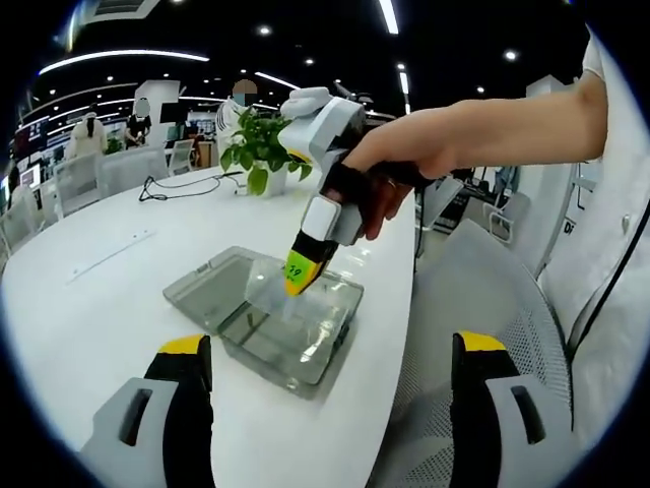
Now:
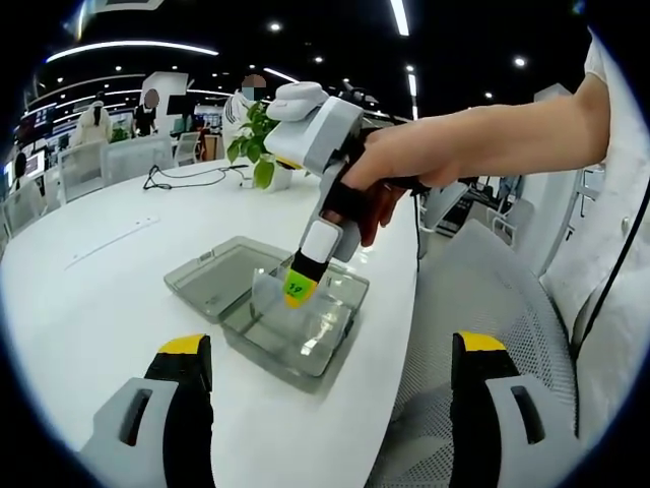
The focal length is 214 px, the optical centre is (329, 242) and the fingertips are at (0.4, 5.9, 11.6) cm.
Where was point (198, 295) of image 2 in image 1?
[197, 307]
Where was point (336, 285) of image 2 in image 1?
[332, 291]
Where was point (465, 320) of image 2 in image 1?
[462, 322]
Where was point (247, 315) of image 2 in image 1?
[245, 325]
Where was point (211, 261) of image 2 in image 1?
[208, 273]
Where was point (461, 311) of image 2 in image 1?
[458, 313]
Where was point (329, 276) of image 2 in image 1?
[324, 282]
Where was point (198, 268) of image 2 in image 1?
[196, 281]
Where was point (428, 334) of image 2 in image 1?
[424, 338]
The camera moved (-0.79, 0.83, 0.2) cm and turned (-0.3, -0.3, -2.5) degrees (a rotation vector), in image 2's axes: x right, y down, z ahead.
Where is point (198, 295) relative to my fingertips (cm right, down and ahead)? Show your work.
Match in image 1: (197, 307)
Lens distortion: too large to triangulate
Estimated depth ≈ 22.0 cm
Right of the camera ≈ -15.9 cm
Down from the camera ≈ 6.4 cm
From the fingertips = (right, down, depth) - fingertips = (-15.9, 6.4, 22.0) - (0.4, 5.9, 11.6) = (-16.3, 0.5, 10.4) cm
Is that point where the fingertips would close? no
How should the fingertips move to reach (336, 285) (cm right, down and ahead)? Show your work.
Match in image 1: (332, 291)
Lens distortion: small
With the camera's turn undone = (332, 291) rotated by (0.3, 0.3, 2.5) degrees = (331, 290)
Disparity in x = 331 - 336 = -5 px, too small to triangulate
Estimated depth ≈ 30.0 cm
Right of the camera = (x - centre x) * depth / focal length = (336 - 329) * 30.0 / 214 = 1.0 cm
Down from the camera = (y - centre y) * depth / focal length = (285 - 242) * 30.0 / 214 = 6.0 cm
From the fingertips = (right, down, depth) - fingertips = (1.0, 6.0, 30.0) - (0.4, 5.9, 11.6) = (0.6, 0.1, 18.4) cm
Is that point where the fingertips would close? no
